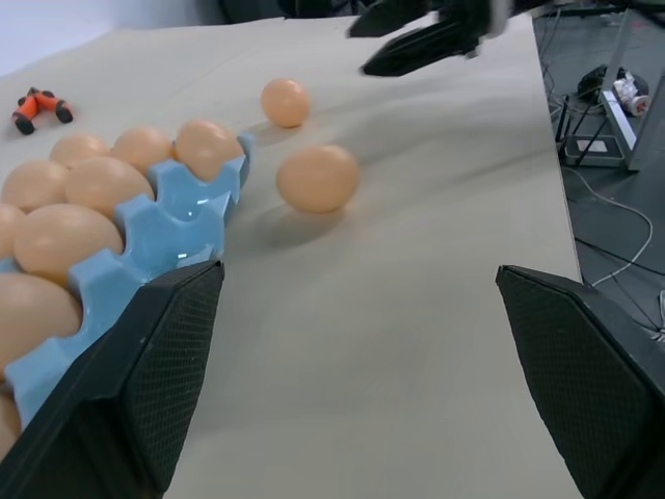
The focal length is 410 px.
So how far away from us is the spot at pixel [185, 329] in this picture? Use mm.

75 mm

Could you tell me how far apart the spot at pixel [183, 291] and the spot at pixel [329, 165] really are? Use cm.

17.9 cm

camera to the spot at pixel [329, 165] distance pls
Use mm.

243 mm

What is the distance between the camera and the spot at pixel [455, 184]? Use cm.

26.9 cm

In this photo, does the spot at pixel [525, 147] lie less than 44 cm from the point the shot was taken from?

Yes

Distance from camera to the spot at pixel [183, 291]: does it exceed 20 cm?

No

